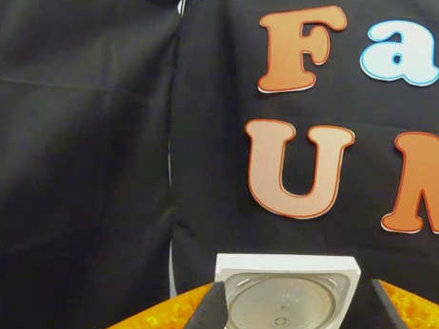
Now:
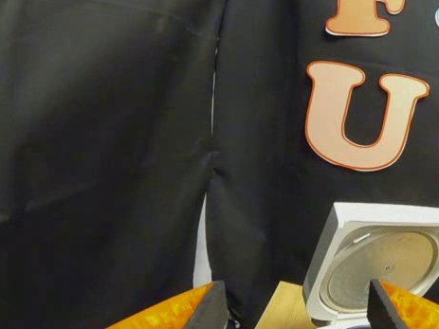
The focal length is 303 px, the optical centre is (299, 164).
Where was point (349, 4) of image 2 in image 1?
[278, 60]
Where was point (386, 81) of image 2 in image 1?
[314, 133]
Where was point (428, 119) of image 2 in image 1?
[358, 165]
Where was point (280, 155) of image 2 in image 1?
[233, 207]
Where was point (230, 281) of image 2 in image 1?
hidden
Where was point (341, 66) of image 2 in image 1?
[274, 123]
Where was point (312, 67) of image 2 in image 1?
[249, 126]
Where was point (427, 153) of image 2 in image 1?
[362, 197]
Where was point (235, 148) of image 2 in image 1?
[191, 201]
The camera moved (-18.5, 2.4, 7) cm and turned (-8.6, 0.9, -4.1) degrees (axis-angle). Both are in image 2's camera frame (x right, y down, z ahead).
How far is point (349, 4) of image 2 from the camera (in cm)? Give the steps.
Match in image 1: (278, 60)
Lens distortion: too large to triangulate
Depth ≈ 73.0 cm
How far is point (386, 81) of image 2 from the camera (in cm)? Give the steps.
Match in image 1: (314, 133)
Lens distortion: too large to triangulate
Depth ≈ 73.3 cm
